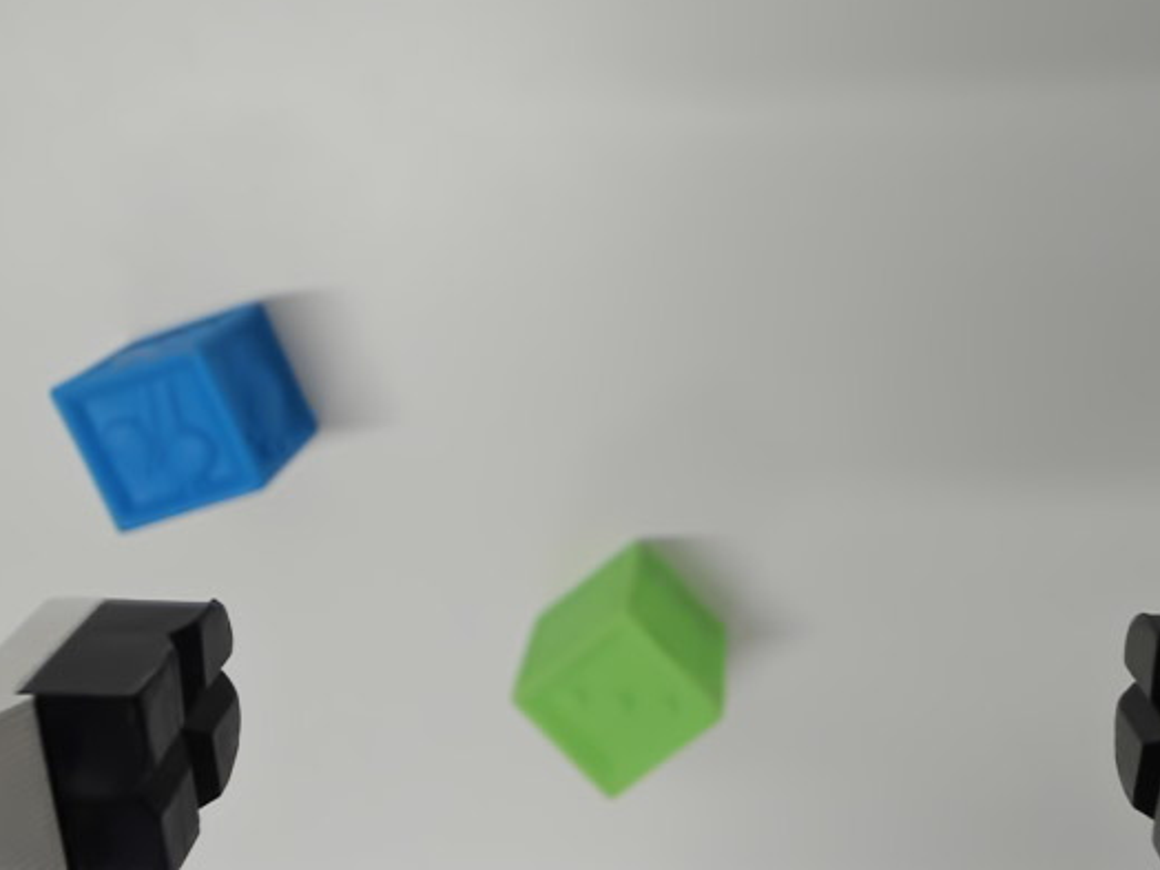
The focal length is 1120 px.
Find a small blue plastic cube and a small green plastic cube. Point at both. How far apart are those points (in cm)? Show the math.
Small blue plastic cube: at (182, 417), depth ≈ 36.7 cm
Small green plastic cube: at (620, 667), depth ≈ 38.6 cm
Offset in the image plane ≈ 16.6 cm
Depth offset = 38.6 - 36.7 = 1.9 cm
Distance = sqrt(offset in the image plane^2 + depth offset^2) = sqrt(16.6^2 + 1.9^2) = 16.7 cm
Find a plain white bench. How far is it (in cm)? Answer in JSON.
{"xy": [862, 140], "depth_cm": 38.5}
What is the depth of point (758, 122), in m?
0.384
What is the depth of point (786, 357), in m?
0.408
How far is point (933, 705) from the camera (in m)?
0.448
